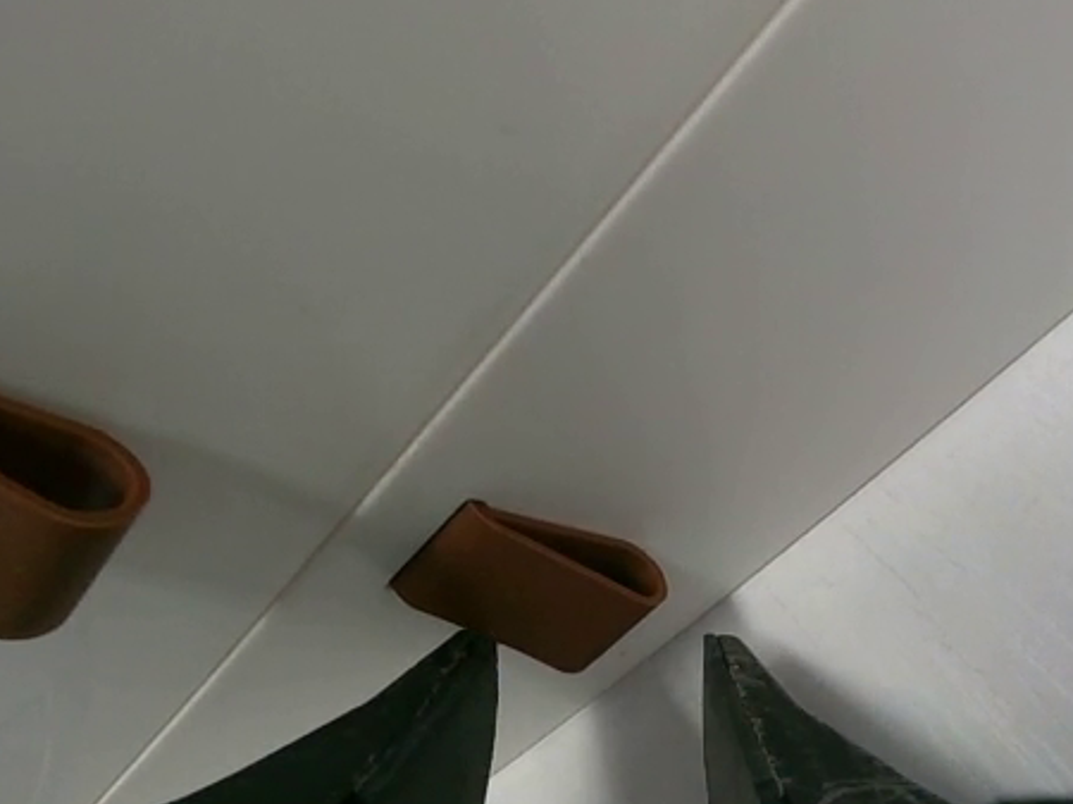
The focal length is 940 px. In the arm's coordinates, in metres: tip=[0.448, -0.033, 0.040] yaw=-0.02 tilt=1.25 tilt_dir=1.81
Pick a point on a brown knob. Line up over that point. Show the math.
Brown knob: at (13, 499)
Spot straight below the gripper: (594, 648)
Error right in the picture ≈ 0.010 m, after correcting for the viewing angle (in raw pixels, the point is left of the landing spot)
Error up in the picture ≈ 0.000 m
Picture right, in the arm's axes = (cos(yaw), sin(yaw)) = (cos(-0.02), sin(-0.02)) = (1.000, -0.020)
Picture up, in the arm's axes = (-sin(yaw), cos(yaw)) = (0.020, 1.000)
Move = error right * picture right + error up * picture up = 0.010 * (1.000, -0.020) + 0.000 * (0.020, 1.000) = (0.010, 0.000) m
New position = tip + move = (0.448, -0.033) + (0.010, 0.000) = (0.458, -0.033) m
Distance to move = sqrt(0.010^2 + 0.000^2) = 0.010 m
Lined up already (within 0.02 m)? 0.010 < 0.02, so yes
